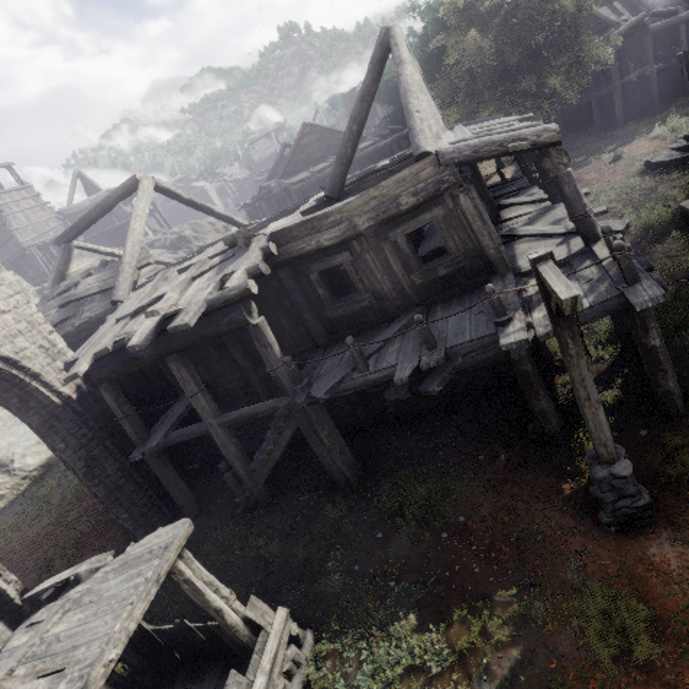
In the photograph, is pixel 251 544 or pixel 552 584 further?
pixel 251 544

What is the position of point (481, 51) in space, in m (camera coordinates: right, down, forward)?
(6.53, -13.86, 21.11)

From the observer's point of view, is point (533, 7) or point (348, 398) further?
point (533, 7)

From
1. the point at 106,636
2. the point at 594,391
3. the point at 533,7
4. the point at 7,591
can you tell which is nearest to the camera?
the point at 106,636

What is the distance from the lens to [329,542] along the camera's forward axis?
392 inches

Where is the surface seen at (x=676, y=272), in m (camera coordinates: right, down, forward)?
(9.62, -2.07, 12.46)

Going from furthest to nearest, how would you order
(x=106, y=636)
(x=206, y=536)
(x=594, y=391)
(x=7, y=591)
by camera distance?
1. (x=206, y=536)
2. (x=7, y=591)
3. (x=594, y=391)
4. (x=106, y=636)

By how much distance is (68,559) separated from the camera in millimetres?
14121

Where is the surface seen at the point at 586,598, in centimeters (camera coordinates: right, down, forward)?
(360, 375, 658)

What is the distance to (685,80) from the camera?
1073 inches

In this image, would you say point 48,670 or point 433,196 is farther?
point 433,196

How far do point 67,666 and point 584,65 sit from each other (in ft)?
92.8

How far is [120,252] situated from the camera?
20188 millimetres

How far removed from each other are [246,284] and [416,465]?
5240 millimetres

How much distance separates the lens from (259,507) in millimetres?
11898

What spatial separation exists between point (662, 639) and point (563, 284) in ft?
16.1

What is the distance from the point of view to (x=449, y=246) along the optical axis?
33.5 feet

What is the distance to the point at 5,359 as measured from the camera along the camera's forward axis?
10.9 m

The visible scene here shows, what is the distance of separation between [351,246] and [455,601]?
7.55m

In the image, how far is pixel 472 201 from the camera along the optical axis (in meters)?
9.63

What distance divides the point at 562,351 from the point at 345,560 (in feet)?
19.8

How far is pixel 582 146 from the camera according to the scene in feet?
95.1

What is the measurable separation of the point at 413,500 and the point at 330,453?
2239 mm
